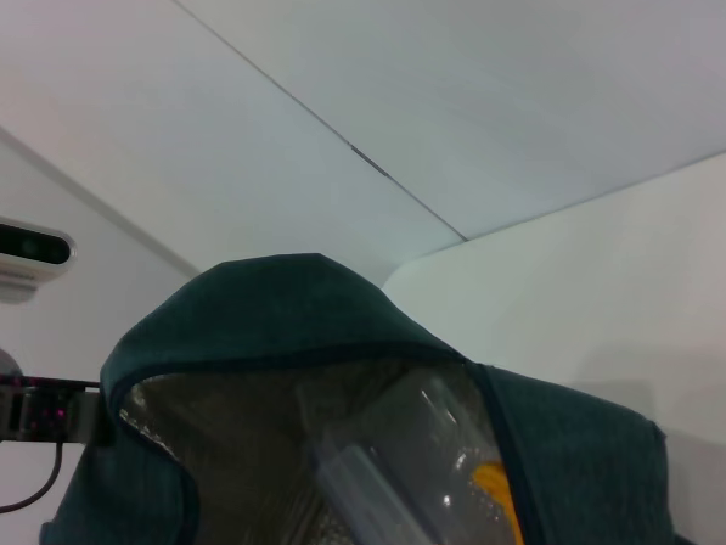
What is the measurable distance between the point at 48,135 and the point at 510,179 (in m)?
0.775

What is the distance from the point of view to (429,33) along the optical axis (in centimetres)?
50.4

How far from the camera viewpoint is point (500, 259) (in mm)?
639

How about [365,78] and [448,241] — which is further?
[448,241]

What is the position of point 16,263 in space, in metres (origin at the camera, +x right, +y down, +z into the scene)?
(-0.195, -0.005, 0.422)

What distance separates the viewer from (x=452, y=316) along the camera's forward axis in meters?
0.643

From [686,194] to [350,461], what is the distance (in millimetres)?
303

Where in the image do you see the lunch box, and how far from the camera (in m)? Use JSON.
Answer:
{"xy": [406, 467], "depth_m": 0.298}

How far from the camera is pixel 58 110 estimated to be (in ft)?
3.227

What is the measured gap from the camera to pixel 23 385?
28.2 centimetres

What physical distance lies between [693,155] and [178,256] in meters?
1.007

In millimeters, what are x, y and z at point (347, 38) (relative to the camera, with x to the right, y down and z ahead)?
(-12, -174, 549)

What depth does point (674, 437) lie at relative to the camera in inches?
13.82

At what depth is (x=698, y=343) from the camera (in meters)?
0.379

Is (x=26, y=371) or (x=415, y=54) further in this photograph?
(x=26, y=371)

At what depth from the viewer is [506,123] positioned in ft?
1.781

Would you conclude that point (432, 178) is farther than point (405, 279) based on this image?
No

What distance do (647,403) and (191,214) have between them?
0.813 metres
